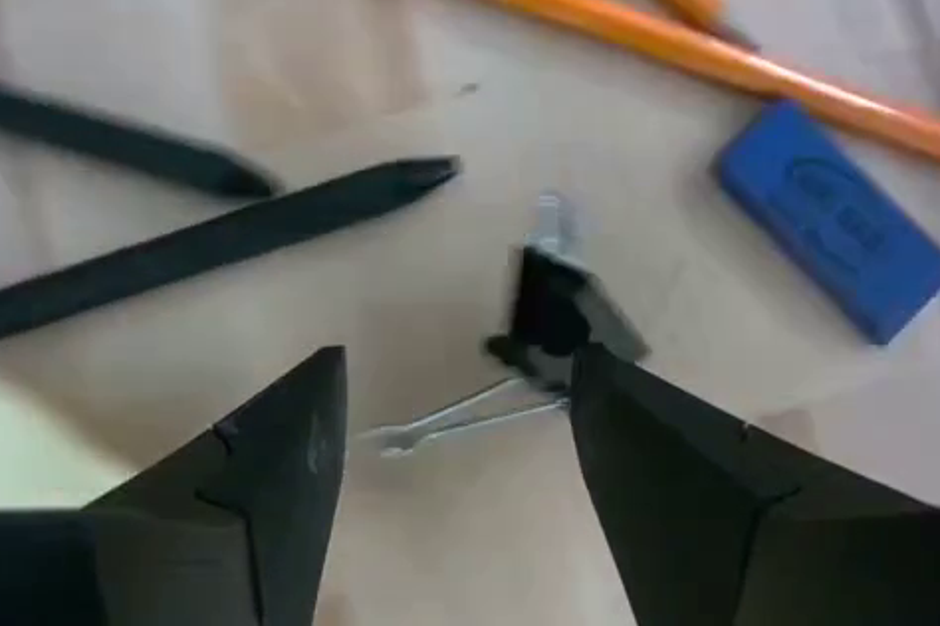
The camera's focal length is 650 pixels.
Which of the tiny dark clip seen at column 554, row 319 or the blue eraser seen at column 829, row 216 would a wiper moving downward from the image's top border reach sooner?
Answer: The blue eraser.
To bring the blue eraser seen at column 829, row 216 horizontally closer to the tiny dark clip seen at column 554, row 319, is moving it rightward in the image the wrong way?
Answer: Yes.
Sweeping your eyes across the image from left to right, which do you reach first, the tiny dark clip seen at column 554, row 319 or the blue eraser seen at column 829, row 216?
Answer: The tiny dark clip.
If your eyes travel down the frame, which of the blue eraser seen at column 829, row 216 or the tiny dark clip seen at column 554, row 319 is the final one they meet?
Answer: The tiny dark clip.
